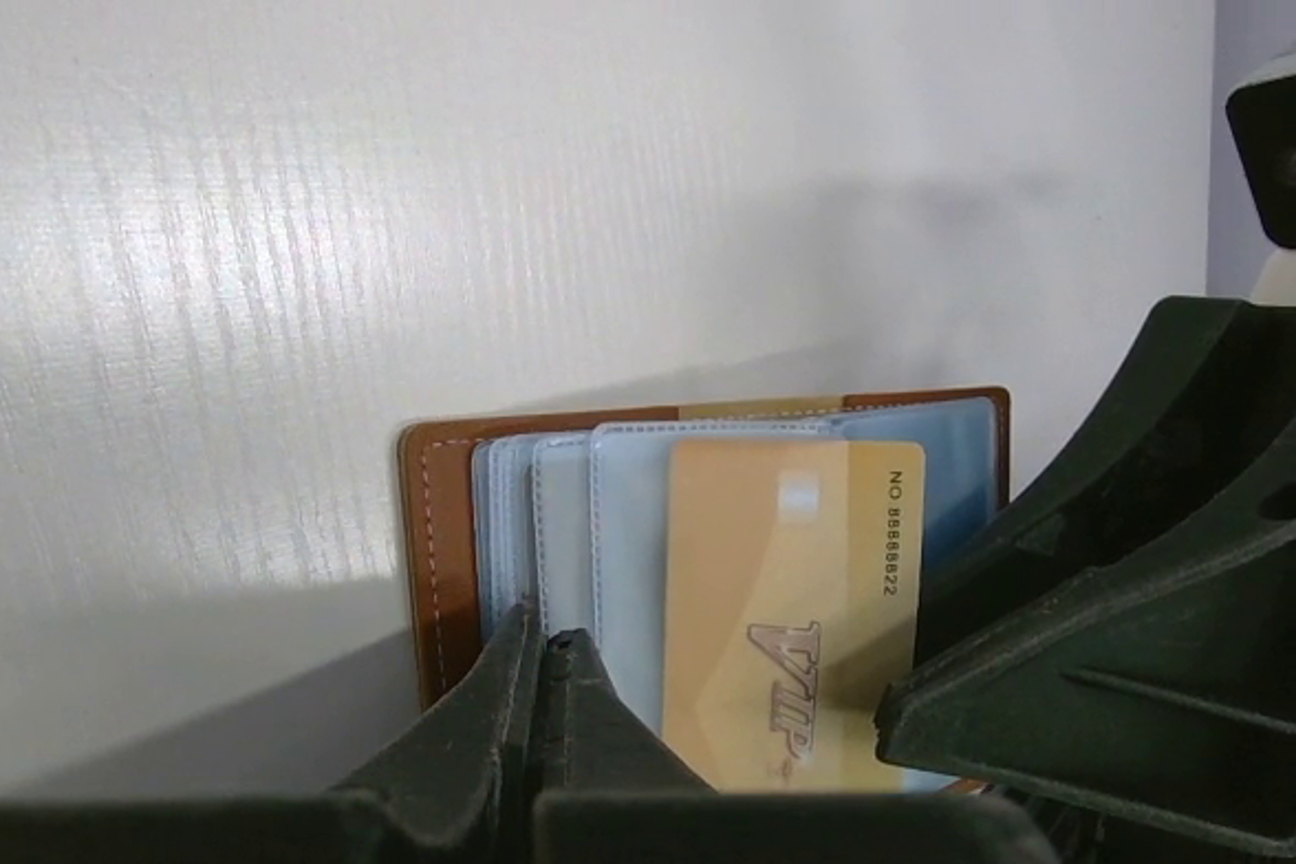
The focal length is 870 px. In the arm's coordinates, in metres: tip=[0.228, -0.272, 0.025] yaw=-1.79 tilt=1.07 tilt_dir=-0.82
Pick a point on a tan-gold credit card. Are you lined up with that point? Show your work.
Tan-gold credit card: pixel (794, 534)
Where the gripper would land if lowered vertically: (507, 638)
Error right in the image ~ 0.039 m
Error up in the image ~ 0.018 m
Image right, in the arm's axes = (cos(yaw), sin(yaw)) = (cos(-1.79), sin(-1.79)) = (-0.217, -0.976)
Image up, in the arm's axes = (-sin(yaw), cos(yaw)) = (0.976, -0.217)
Move = error right * image right + error up * image up = 0.039 * (-0.217, -0.976) + 0.018 * (0.976, -0.217) = (0.009, -0.042) m
New position = tip + move = (0.228, -0.272) + (0.009, -0.042) = (0.237, -0.314) m
Distance to move = sqrt(0.009**2 + (-0.042)**2) = 0.043 m
Lined up (within 0.02 m)? 0.043 >= 0.02, so no
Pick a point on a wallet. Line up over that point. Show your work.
Wallet: pixel (441, 452)
Where the gripper would land if lowered vertically: (507, 638)
Error right in the image ~ -0.016 m
Error up in the image ~ 0.033 m
Image right, in the arm's axes = (cos(yaw), sin(yaw)) = (cos(-1.79), sin(-1.79)) = (-0.217, -0.976)
Image up, in the arm's axes = (-sin(yaw), cos(yaw)) = (0.976, -0.217)
Move = error right * image right + error up * image up = -0.016 * (-0.217, -0.976) + 0.033 * (0.976, -0.217) = (0.036, 0.008) m
New position = tip + move = (0.228, -0.272) + (0.036, 0.008) = (0.264, -0.264) m
Distance to move = sqrt(0.036**2 + 0.008**2) = 0.037 m
Lined up before the move (within 0.02 m)? 0.037 >= 0.02, so no
